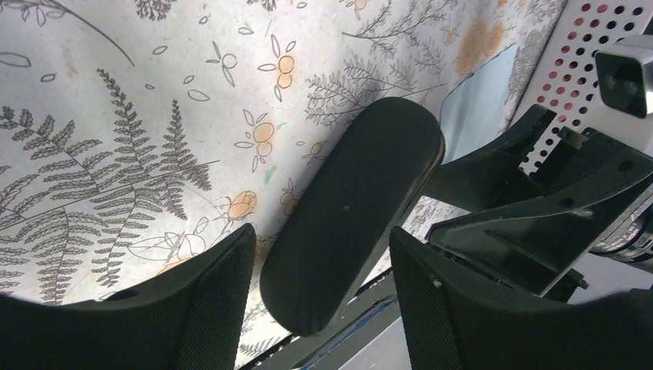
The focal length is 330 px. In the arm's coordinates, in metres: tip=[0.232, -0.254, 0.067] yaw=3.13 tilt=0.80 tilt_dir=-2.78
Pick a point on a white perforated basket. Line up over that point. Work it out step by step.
White perforated basket: pixel (594, 22)
Where the gripper would land: (250, 177)
Offset right in the picture ≈ 0.421 m
Offset up in the picture ≈ 0.045 m
Picture right, in the arm's axes = (cos(yaw), sin(yaw)) = (cos(3.13), sin(3.13)) = (-1.000, 0.012)
Picture up, in the arm's axes = (-sin(yaw), cos(yaw)) = (-0.012, -1.000)
Move = offset right * picture right + offset up * picture up = 0.421 * (-1.000, 0.012) + 0.045 * (-0.012, -1.000) = (-0.422, -0.040) m
New position = tip + move = (0.232, -0.254) + (-0.422, -0.040) = (-0.190, -0.294) m
Distance to move = sqrt((-0.422)^2 + (-0.040)^2) = 0.424 m
Lined up before the move (within 0.02 m)? 0.424 >= 0.02, so no
